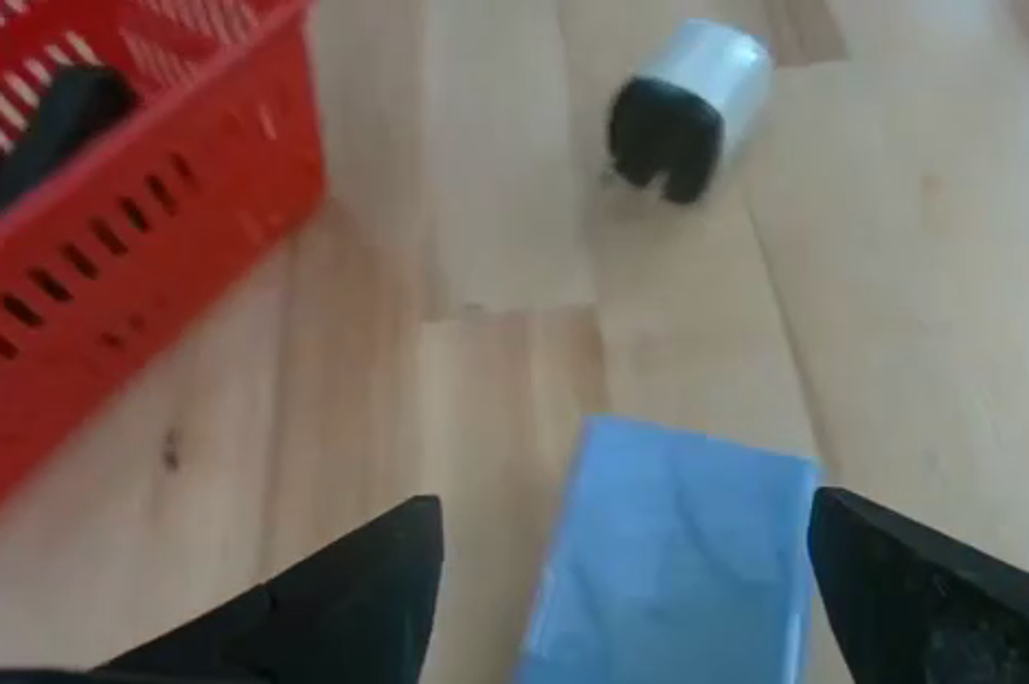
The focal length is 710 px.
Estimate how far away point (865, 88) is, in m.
0.21
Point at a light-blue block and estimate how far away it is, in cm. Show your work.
Pixel: (661, 665)
Opposite edges: (545, 568), (805, 630)
Span in the image = sqrt((805 - 545)^2 + (630 - 568)^2) = 267 px
Actual span ≈ 4.3 cm
Depth = focal length * actual span / span in the image = 710 * 4.3 / 267 = 11.4 cm
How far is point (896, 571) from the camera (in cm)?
8.3
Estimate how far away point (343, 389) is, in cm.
16.8
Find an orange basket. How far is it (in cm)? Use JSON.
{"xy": [36, 316], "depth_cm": 13.7}
